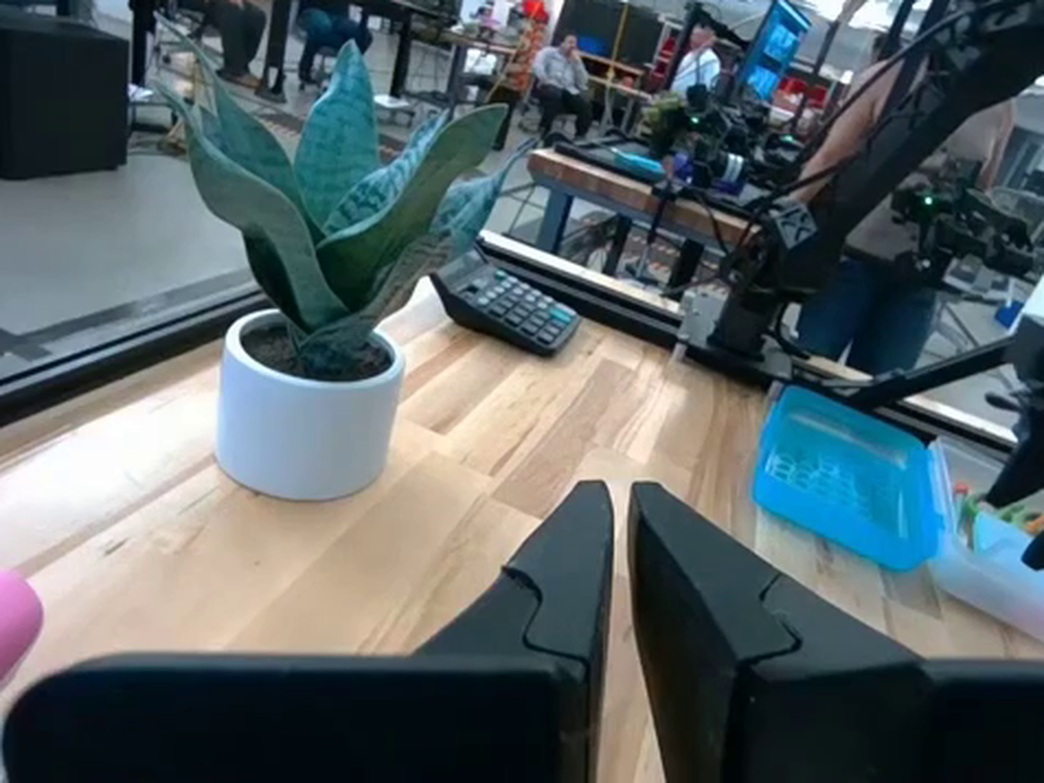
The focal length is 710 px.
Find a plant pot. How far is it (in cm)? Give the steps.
Position in the image: (305, 428)
Opposite edges: (221, 391), (390, 427)
Span in pixels = sqrt((390 - 221)^2 + (427 - 391)^2) = 173 px
Real span: about 9.1 cm
Distance from the camera = focal length * real span / span in pixels = 710 * 9.1 / 173 = 37.3 cm
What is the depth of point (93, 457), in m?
0.374
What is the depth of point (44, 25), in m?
2.589
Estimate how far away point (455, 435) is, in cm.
50.4
